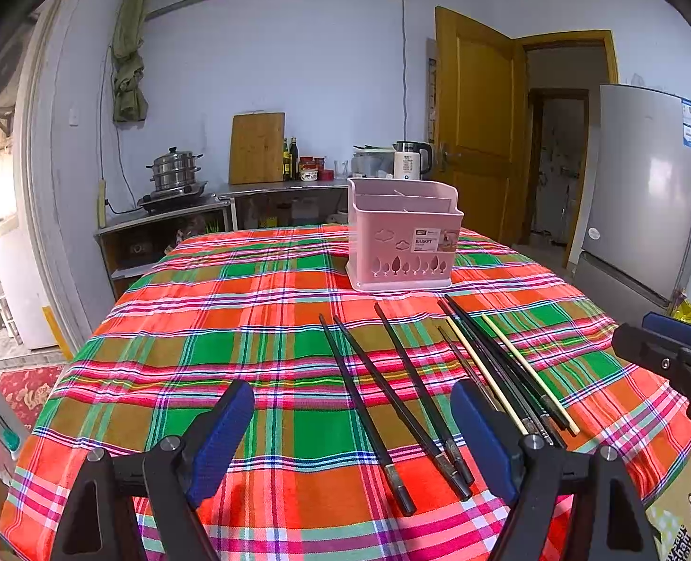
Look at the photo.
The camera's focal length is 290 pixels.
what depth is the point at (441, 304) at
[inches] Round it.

14

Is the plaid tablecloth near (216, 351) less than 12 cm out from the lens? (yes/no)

No

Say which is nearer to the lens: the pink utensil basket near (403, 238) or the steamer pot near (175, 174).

pink utensil basket

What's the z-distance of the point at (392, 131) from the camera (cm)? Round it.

177

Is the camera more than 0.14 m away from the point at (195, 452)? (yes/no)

No

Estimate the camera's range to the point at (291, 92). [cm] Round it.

150

